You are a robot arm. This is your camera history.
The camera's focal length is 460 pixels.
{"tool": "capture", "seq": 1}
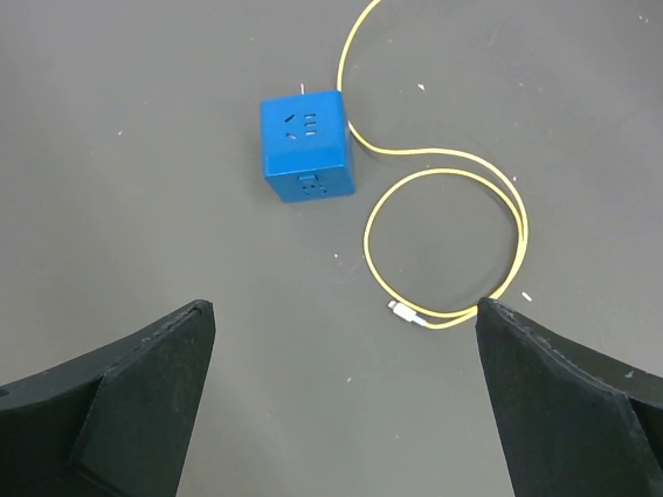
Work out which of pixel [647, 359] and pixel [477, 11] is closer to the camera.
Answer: Pixel [647, 359].
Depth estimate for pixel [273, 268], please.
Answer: 36.0 cm.
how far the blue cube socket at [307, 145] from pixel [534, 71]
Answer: 19.9 cm.
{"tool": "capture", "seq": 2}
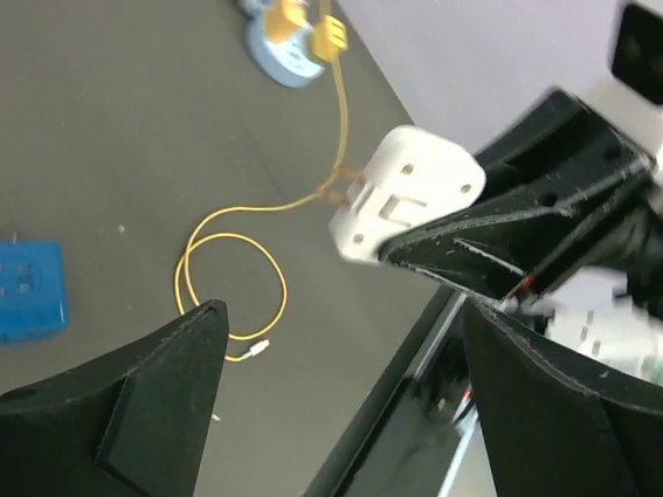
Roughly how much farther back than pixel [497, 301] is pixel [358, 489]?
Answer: 24.0 cm.
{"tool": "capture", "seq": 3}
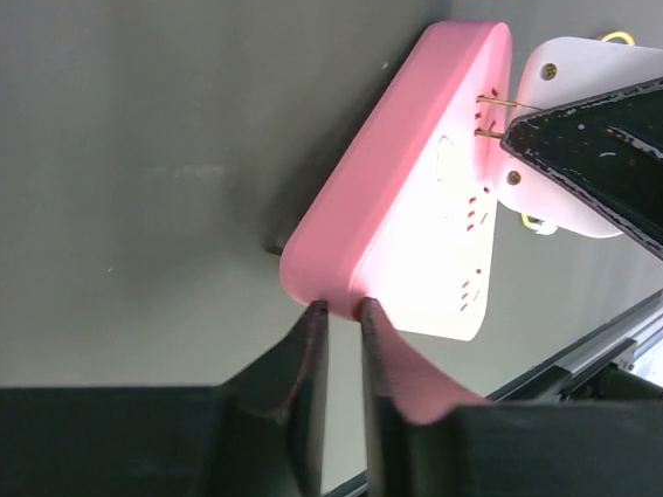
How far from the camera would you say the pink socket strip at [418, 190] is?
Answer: 15.6 cm.
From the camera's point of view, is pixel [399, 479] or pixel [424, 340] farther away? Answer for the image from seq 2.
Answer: Pixel [424, 340].
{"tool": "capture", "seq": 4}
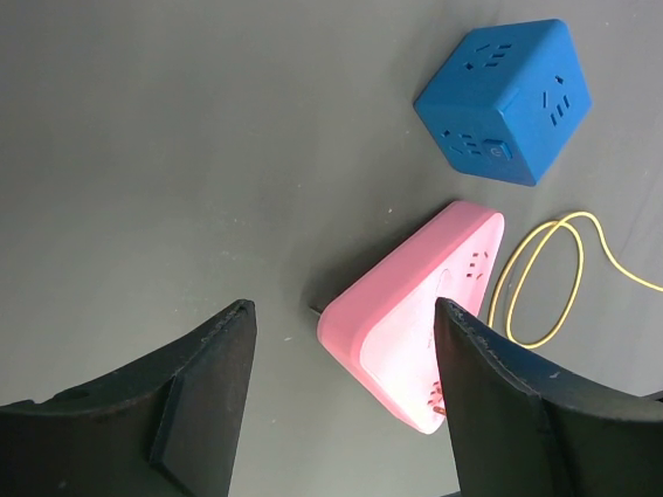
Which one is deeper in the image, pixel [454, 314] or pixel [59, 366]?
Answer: Pixel [59, 366].
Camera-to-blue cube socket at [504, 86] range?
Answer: 21.0 cm.
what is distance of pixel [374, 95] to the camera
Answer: 23.7 cm.
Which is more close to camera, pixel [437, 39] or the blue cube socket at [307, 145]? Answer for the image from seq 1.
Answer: The blue cube socket at [307, 145].
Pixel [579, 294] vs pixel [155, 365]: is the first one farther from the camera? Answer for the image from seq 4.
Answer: Yes.
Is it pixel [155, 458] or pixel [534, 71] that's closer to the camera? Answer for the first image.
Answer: Pixel [155, 458].
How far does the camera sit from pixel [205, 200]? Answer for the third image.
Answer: 15.4 cm.
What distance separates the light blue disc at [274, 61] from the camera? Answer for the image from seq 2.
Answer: 56.0 cm.
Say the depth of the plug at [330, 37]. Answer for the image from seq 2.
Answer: 56.7 cm.
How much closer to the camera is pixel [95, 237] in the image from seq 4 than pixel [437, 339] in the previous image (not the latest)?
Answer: 9.3 cm.
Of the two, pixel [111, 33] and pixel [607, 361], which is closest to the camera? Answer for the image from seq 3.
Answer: Pixel [111, 33].
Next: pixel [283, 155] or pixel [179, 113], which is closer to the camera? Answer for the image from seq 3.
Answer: Pixel [179, 113].
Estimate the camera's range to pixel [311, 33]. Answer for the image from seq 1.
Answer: 39.9 cm.
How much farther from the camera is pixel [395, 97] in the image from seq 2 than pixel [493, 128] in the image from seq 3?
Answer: 56.7 cm.
